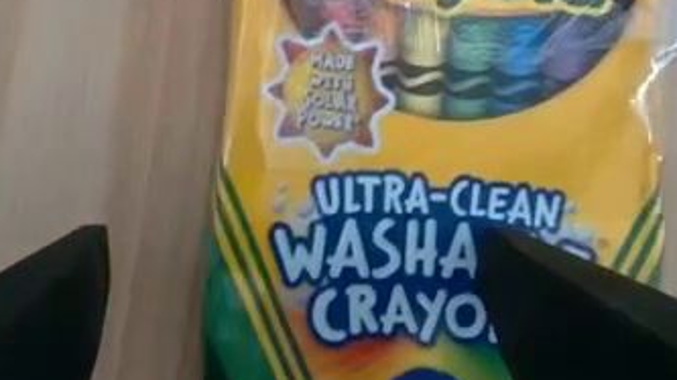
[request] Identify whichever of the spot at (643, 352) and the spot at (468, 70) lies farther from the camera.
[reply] The spot at (468, 70) is the more distant one.
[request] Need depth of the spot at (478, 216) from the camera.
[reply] Close to 0.108 metres.
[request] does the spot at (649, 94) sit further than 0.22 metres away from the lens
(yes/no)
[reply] No.
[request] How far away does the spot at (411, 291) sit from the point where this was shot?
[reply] It's roughly 0.106 metres from the lens.
